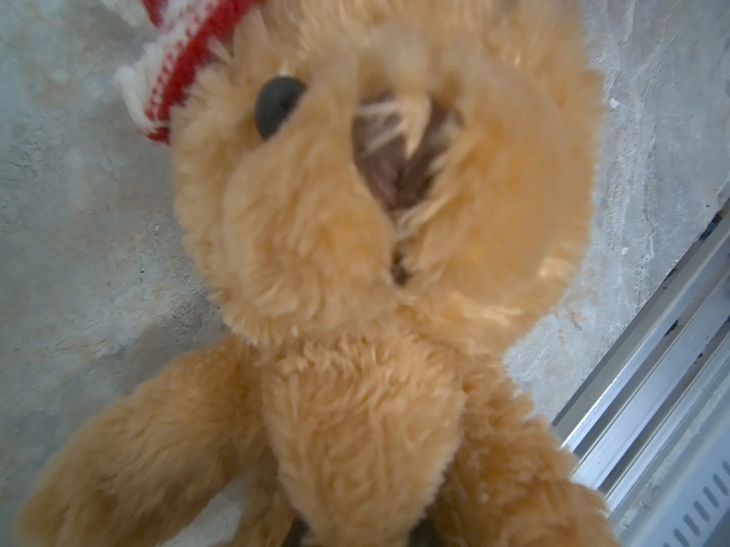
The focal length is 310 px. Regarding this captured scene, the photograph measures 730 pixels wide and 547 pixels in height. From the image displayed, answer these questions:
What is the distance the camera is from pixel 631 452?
192 millimetres

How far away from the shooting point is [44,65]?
130mm

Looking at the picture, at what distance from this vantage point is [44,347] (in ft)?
0.414

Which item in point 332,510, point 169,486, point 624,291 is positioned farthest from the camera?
point 624,291

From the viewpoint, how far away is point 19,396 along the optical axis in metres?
0.124

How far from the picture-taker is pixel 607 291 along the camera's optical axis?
0.633 ft

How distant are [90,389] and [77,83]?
123mm

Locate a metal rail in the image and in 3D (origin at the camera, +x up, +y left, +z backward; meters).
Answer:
(695, 373), at (-0.063, -0.222, -0.205)

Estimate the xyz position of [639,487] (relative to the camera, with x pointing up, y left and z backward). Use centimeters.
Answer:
(-12.9, -17.7, -19.2)

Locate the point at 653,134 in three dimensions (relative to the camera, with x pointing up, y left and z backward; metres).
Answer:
(0.082, -0.182, -0.201)

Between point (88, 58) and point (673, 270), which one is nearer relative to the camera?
point (88, 58)

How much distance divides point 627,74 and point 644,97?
0.060 feet

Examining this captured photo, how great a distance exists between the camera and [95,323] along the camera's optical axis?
0.131 m

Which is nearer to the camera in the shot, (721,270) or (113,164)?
(113,164)

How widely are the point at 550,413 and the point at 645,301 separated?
0.314 ft

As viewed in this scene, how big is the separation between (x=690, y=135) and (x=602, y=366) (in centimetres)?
15.2

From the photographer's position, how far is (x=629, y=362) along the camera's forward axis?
0.195 metres

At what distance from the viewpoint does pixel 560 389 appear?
18.4 centimetres
